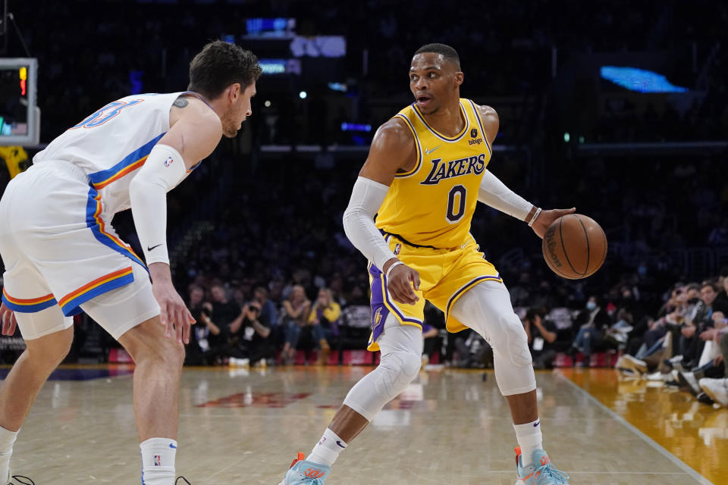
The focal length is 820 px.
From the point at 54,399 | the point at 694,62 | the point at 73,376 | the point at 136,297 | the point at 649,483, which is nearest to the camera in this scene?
the point at 136,297

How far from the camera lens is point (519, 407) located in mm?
3754

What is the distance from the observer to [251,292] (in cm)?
1503

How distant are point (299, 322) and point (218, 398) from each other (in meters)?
5.56

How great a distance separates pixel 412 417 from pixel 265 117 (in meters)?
17.1

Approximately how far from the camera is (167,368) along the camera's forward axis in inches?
111

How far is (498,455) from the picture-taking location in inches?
189

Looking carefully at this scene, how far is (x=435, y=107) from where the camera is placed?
3.98 meters

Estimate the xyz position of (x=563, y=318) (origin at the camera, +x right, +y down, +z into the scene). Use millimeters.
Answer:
(3273, 1253, 13562)

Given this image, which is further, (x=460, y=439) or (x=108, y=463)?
(x=460, y=439)

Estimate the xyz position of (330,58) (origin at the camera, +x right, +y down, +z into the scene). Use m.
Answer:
(-0.91, -4.94, 22.17)

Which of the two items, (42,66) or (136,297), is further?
(42,66)

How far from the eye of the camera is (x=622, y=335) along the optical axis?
12.9 metres

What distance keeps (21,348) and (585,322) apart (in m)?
8.95

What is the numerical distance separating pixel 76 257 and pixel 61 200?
22 cm

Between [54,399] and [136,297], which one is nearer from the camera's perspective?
[136,297]

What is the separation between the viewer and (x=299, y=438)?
17.9 ft

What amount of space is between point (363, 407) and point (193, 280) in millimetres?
13989

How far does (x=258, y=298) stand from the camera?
13.7 metres

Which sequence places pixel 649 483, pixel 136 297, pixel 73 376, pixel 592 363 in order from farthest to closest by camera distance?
pixel 592 363
pixel 73 376
pixel 649 483
pixel 136 297

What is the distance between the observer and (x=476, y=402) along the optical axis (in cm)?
782

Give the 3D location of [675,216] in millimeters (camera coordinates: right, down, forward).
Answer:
(7142, -600, 18922)

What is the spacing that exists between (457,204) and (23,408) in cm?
213
